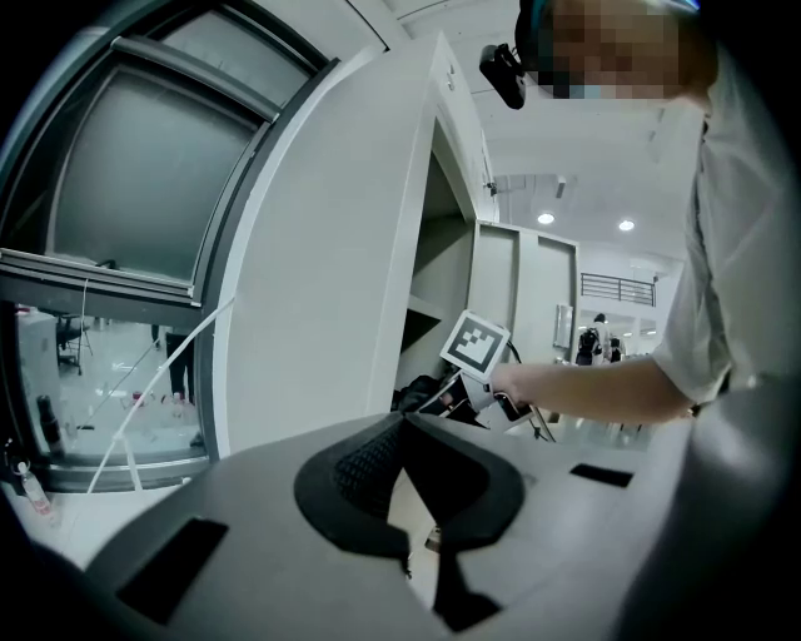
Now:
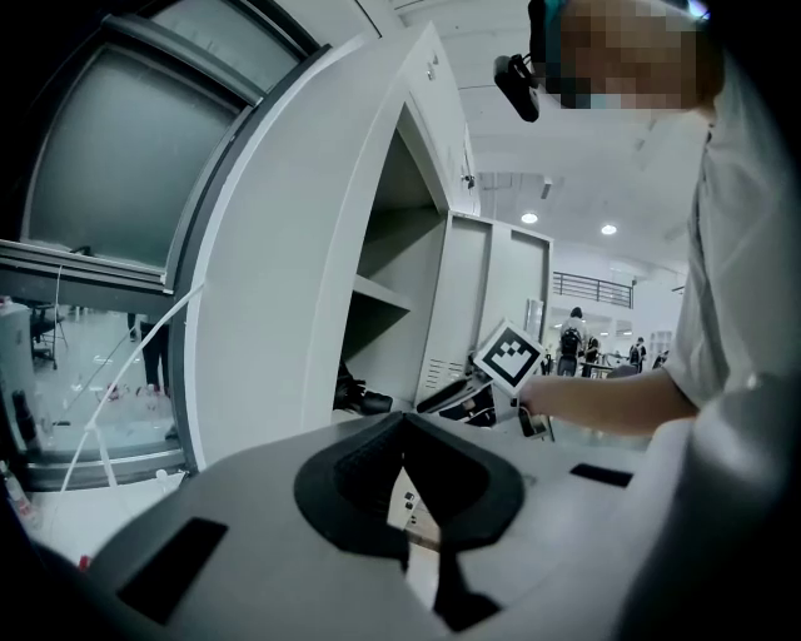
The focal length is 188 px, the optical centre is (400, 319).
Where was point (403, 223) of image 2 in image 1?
[430, 233]
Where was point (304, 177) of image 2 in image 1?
[351, 193]
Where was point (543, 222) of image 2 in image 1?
[560, 222]
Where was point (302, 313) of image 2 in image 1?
[363, 331]
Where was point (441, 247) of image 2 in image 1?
[470, 256]
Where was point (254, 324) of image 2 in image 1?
[308, 342]
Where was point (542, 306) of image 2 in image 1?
[572, 310]
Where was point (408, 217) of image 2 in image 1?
[435, 226]
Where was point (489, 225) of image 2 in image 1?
[516, 233]
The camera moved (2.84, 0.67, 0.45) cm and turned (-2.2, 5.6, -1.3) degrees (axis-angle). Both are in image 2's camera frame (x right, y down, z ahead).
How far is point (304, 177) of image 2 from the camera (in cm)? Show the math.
Same point in image 1: (351, 193)
Lens distortion: too large to triangulate
Depth ≈ 12.7 cm
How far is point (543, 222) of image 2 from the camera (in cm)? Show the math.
Same point in image 1: (560, 222)
Lens distortion: too large to triangulate
Depth ≈ 375.5 cm
